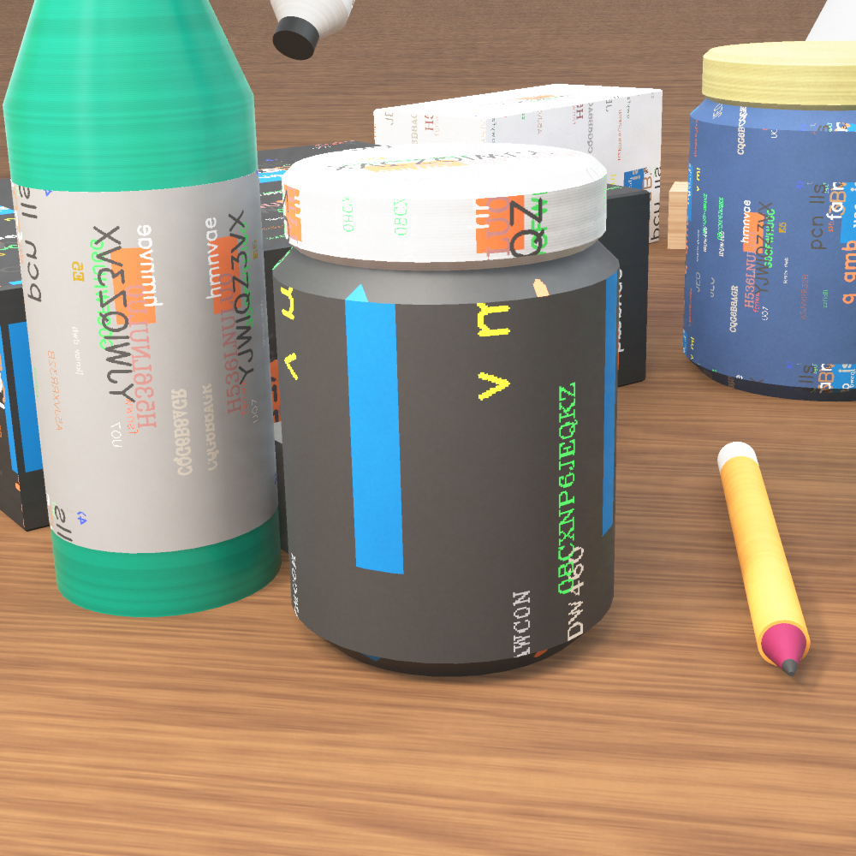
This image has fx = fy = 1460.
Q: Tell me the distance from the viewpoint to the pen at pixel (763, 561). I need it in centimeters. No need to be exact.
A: It's roughly 31 cm from the lens.
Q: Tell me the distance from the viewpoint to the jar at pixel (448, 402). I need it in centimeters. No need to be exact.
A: It's roughly 26 cm from the lens.
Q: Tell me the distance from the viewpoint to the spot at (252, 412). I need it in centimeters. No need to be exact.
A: It's roughly 31 cm from the lens.
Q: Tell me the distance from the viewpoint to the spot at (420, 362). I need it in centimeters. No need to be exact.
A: It's roughly 26 cm from the lens.
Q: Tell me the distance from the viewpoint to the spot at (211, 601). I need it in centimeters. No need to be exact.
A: It's roughly 32 cm from the lens.
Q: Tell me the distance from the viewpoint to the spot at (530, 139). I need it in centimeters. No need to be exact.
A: It's roughly 60 cm from the lens.
